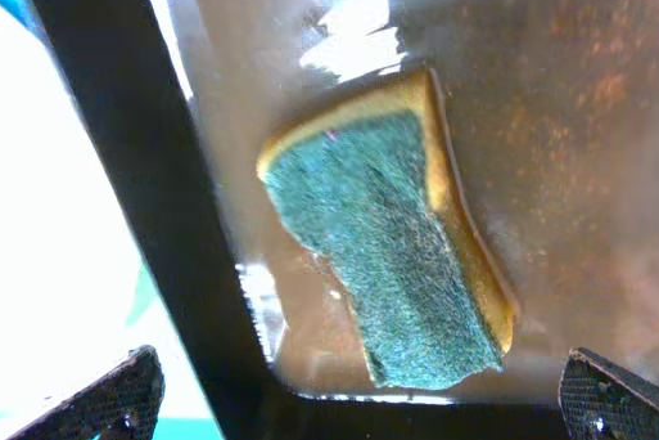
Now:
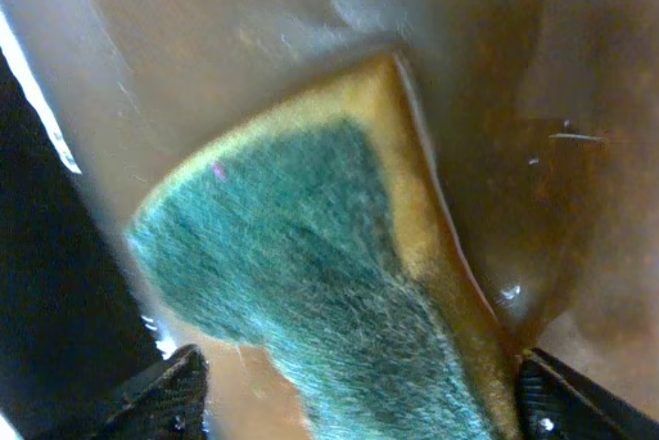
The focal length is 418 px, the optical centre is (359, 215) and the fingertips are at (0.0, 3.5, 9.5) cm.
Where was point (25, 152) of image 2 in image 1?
[173, 120]
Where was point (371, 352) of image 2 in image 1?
[407, 254]
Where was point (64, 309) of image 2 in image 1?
[184, 226]
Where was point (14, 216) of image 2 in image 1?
[158, 156]
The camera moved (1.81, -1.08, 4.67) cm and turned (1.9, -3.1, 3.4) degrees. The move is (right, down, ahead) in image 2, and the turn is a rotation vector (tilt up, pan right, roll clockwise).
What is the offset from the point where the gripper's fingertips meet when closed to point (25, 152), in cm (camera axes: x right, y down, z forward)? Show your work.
Match in image 1: (173, 120)
Lens distortion: small
Corrected for the turn = (173, 120) rotated by (-1.9, 3.1, -3.4) degrees = (196, 147)
Parallax in x = 196 - 25 = 171 px
Pixels from centre = 196 - 359 = -163 px
Depth = (focal length × move right - pixels from centre × move ahead) / parallax = (418 × 1.81 - (-163) × 4.67) / 171 = (756.58 - (-761.21)) / 171 = 1517.79 / 171 = 8.9 cm
Right of the camera = (x - centre x) × depth / focal length = (25 - 359) × 8.9 / 418 = -7.1 cm
Down from the camera = (y - centre y) × depth / focal length = (152 - 215) × 8.9 / 418 = -1.3 cm
From the fingertips = (right, down, depth) - fingertips = (-7.1, -1.3, 8.9) - (0.0, 3.5, 9.5) = (-7.1, -4.8, -0.6) cm
Between the fingers? no
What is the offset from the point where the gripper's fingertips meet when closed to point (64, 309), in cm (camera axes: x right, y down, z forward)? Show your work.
Match in image 1: (184, 226)
Lens distortion: small
Corrected for the turn = (184, 226) rotated by (-1.9, 3.1, -3.4) degrees = (211, 249)
Parallax in x = 211 - 64 = 147 px
Pixels from centre = 211 - 359 = -148 px
Depth = (focal length × move right - pixels from centre × move ahead) / parallax = (418 × 1.81 - (-148) × 4.67) / 147 = (756.58 - (-691.16)) / 147 = 1447.74 / 147 = 9.8 cm
Right of the camera = (x - centre x) × depth / focal length = (64 - 359) × 9.8 / 418 = -6.9 cm
Down from the camera = (y - centre y) × depth / focal length = (309 - 215) × 9.8 / 418 = 2.2 cm
From the fingertips = (right, down, depth) - fingertips = (-6.9, 2.2, 9.8) - (0.0, 3.5, 9.5) = (-6.9, -1.3, 0.3) cm
Between the fingers? no
